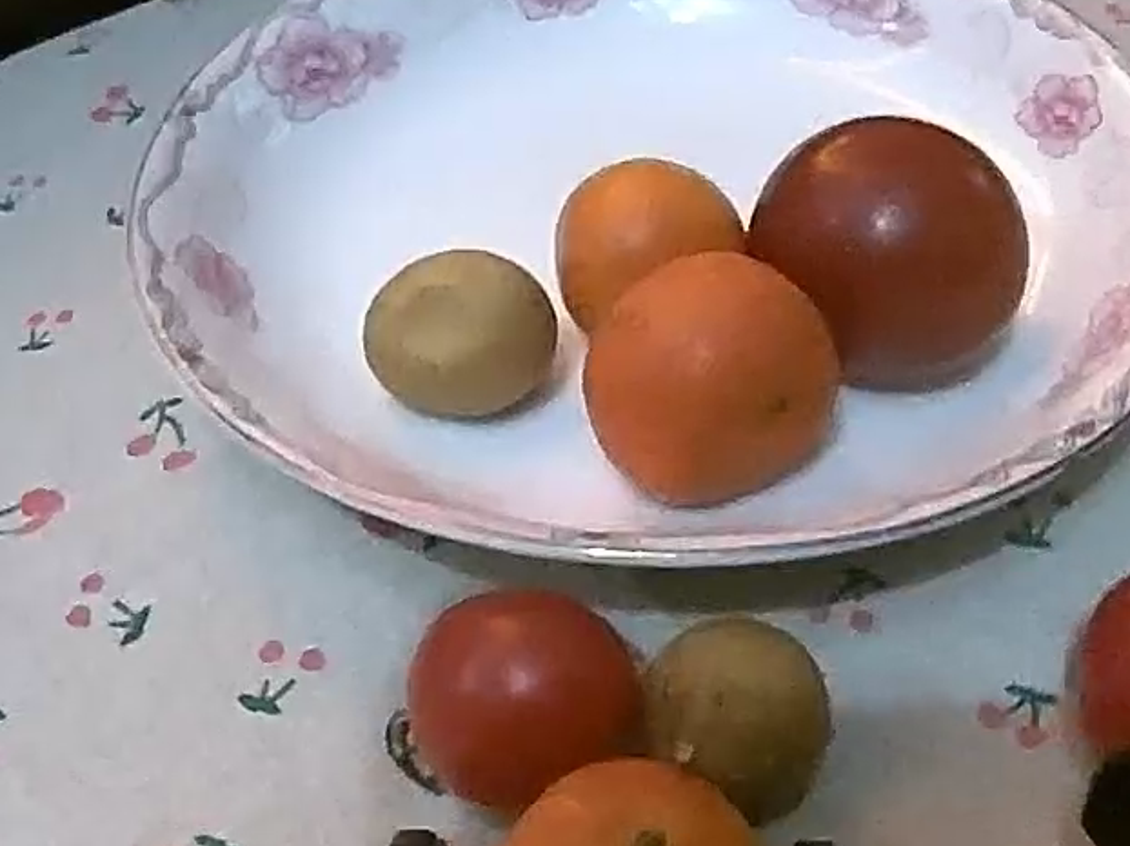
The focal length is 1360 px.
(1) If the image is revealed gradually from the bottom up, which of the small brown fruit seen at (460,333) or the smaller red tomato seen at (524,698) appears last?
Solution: the small brown fruit
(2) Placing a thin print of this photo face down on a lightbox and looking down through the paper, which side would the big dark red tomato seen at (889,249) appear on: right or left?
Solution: left
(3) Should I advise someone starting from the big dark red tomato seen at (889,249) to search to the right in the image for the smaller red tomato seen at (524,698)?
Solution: no
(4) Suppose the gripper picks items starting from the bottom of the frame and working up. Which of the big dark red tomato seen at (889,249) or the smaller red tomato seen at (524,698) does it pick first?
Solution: the smaller red tomato
